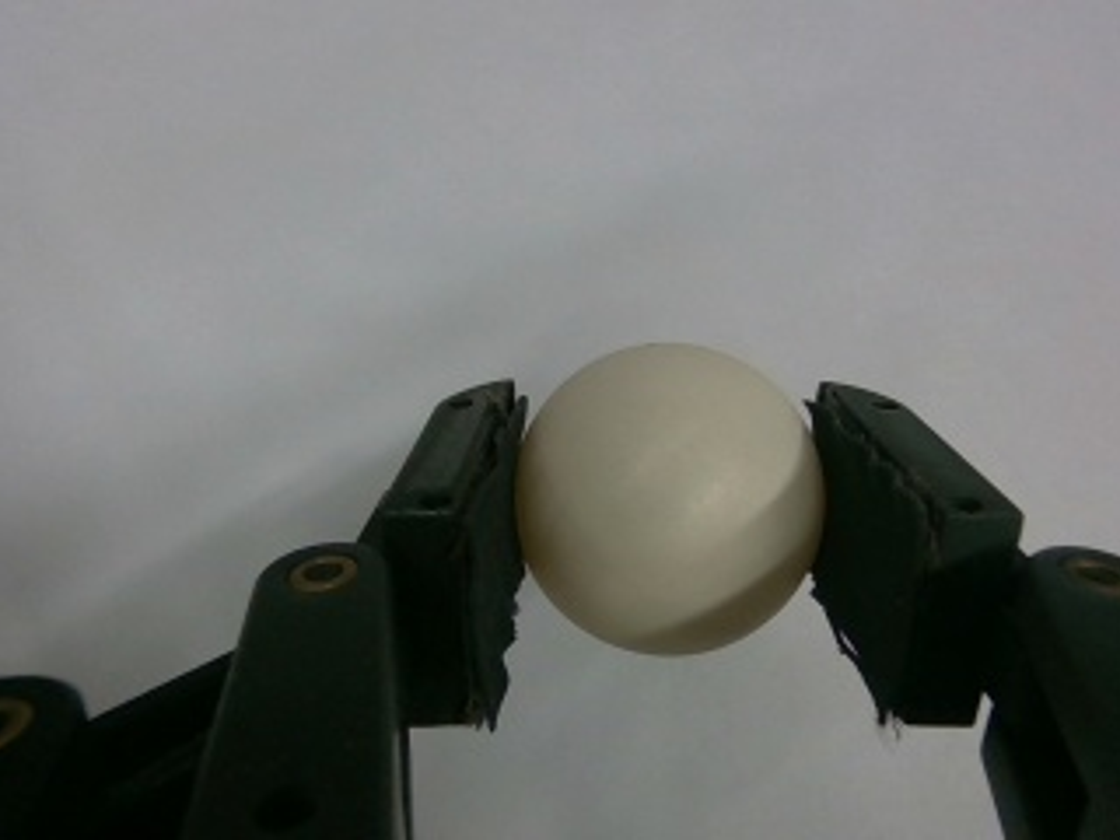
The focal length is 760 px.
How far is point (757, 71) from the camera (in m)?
0.231
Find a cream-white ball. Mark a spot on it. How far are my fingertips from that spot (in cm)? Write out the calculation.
Where the fingertips would meet: pixel (660, 470), depth ≈ 11.4 cm
Cream-white ball: pixel (670, 470), depth ≈ 7.7 cm
Forward = object depth − fingertip depth = 7.7 − 11.4 = -3.7 cm
Right of the fingertips ≈ -0.2 cm
Down from the fingertips ≈ -0.2 cm
Total distance = √(forward² + right² + down²) = √((-3.7)² + (-0.2)² + (-0.2)²) = 3.7 cm
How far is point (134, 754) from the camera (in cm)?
6.1
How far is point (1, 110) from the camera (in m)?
0.200
